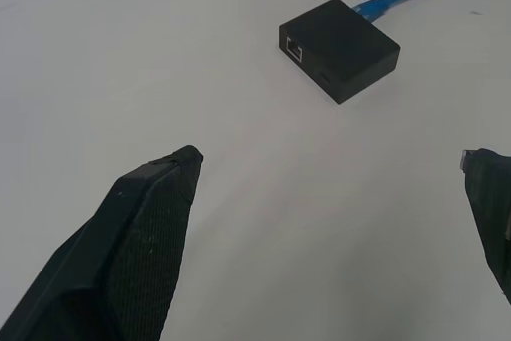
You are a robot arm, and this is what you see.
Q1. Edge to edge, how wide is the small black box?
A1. The span of the small black box from edge to edge is 6.0 cm.

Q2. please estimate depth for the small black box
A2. The small black box sits 22.8 cm from the camera.

